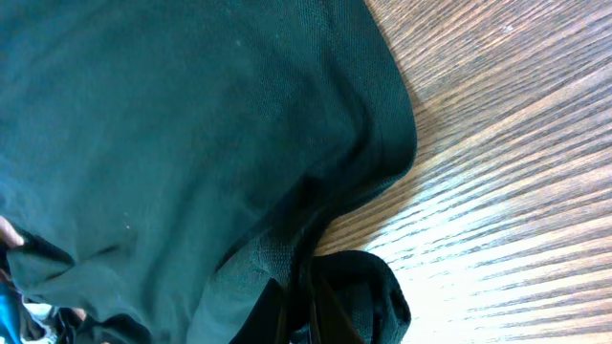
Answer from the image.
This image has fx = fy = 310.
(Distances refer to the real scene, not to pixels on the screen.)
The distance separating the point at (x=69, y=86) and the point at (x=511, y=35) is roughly twenty-eight centimetres.
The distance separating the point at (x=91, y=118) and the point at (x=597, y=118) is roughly thirty centimetres.
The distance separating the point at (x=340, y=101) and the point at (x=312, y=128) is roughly two centimetres.
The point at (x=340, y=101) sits fourteen centimetres from the camera.
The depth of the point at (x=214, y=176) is twenty centimetres.
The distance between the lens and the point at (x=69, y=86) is twenty-three centimetres.
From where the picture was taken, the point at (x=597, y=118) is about ten centimetres away.
